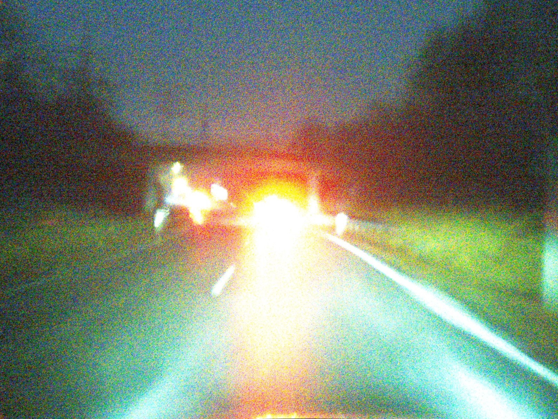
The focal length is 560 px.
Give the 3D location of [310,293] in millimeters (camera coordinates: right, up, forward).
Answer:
(558, -1406, 9929)

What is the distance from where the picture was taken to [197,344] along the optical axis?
253 inches

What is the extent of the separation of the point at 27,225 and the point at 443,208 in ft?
56.7

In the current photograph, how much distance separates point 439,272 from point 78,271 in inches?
341

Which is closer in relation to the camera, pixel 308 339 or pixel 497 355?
pixel 497 355

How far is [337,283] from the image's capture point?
11506 mm

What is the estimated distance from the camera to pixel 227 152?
4948cm

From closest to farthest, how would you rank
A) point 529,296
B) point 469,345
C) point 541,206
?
1. point 469,345
2. point 529,296
3. point 541,206

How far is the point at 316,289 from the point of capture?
1031 cm

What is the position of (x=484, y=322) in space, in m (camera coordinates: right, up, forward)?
(2.69, -1.41, 7.28)

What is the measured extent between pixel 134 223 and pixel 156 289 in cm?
2434

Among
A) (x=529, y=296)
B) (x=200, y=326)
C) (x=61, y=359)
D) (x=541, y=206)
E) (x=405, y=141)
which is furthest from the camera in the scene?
(x=405, y=141)

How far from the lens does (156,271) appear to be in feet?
44.6

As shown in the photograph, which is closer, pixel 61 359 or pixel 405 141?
pixel 61 359

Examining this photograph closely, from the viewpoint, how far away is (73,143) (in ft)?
140

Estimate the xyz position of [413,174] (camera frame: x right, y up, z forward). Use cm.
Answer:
(845, 211, 3504)

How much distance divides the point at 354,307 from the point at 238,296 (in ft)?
7.06

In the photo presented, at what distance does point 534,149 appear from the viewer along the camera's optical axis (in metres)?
18.6

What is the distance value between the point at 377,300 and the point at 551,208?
10182 mm

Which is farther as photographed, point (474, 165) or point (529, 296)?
point (474, 165)

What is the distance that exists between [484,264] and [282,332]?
9.89 metres

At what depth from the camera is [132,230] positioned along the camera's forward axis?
2940cm

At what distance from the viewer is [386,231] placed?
2764 cm
